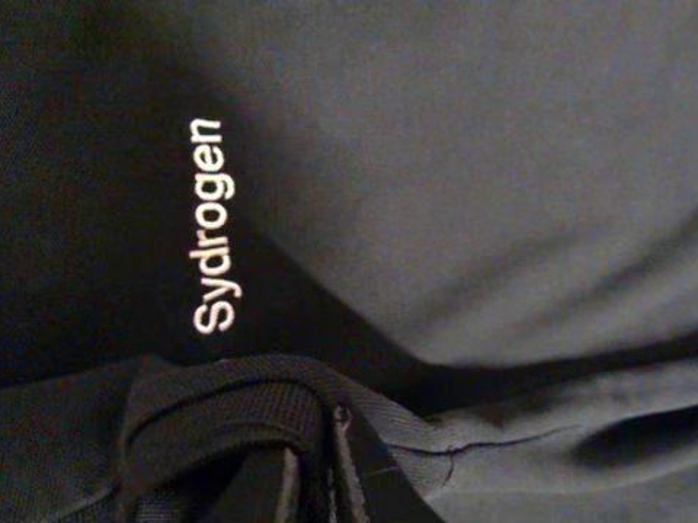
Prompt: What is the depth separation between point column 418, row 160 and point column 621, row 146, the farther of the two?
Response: approximately 0.046 meters

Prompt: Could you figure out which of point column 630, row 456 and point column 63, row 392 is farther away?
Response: point column 630, row 456

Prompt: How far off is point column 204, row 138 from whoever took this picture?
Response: approximately 0.136 meters

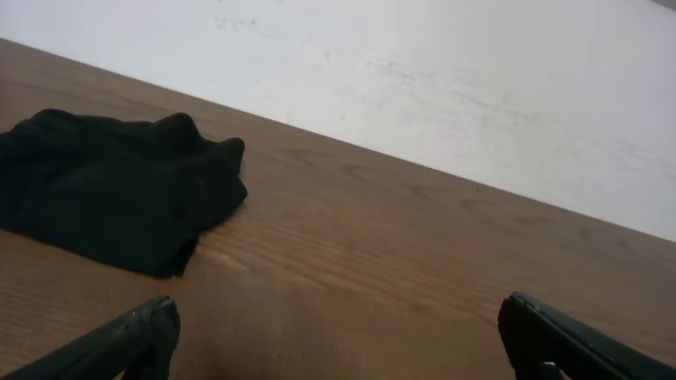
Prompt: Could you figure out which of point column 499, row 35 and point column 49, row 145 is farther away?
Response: point column 499, row 35

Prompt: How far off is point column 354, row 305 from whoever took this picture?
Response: approximately 0.315 meters

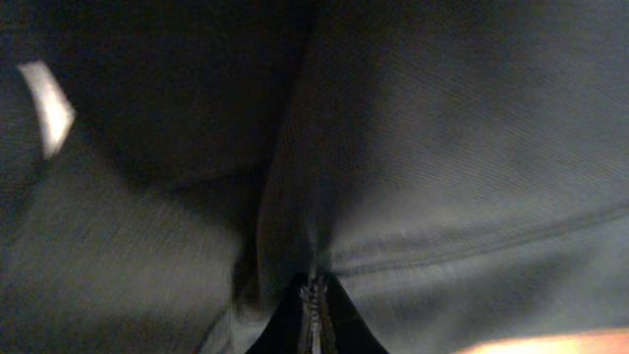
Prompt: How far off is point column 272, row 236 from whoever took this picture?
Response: approximately 0.095 meters

